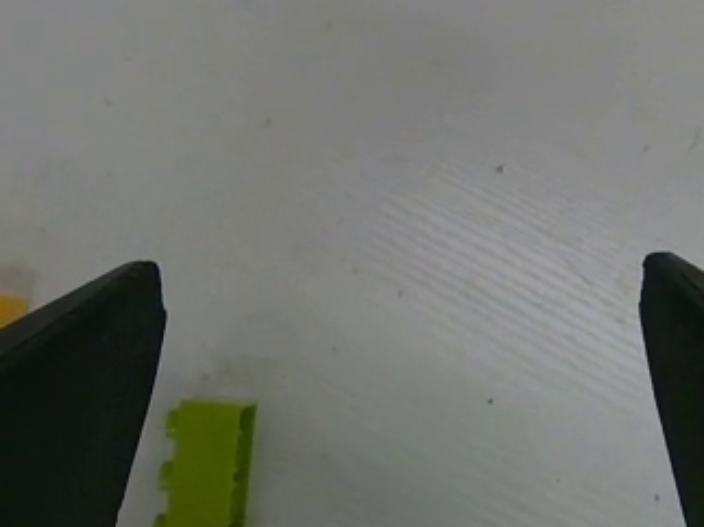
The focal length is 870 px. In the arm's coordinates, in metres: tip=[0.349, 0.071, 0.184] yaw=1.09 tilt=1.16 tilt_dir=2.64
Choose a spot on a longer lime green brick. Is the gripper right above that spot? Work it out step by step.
Longer lime green brick: at (203, 508)
Where the gripper would land: (398, 349)
Error right in the picture ≈ -0.060 m
Error up in the picture ≈ -0.049 m
Picture right, in the arm's axes = (cos(yaw), sin(yaw)) = (cos(1.09), sin(1.09)) = (0.462, 0.887)
Picture up, in the arm's axes = (-sin(yaw), cos(yaw)) = (-0.887, 0.462)
Move = error right · picture right + error up · picture up = -0.060 · (0.462, 0.887) + (-0.049) · (-0.887, 0.462) = (0.016, -0.076) m
Goal = tip + move = (0.349, 0.071) + (0.016, -0.076) = (0.365, -0.005) m
Distance to move = √(0.016² + (-0.076)²) = 0.078 m
Lined up (within 0.02 m)? 0.078 ≥ 0.02, so no
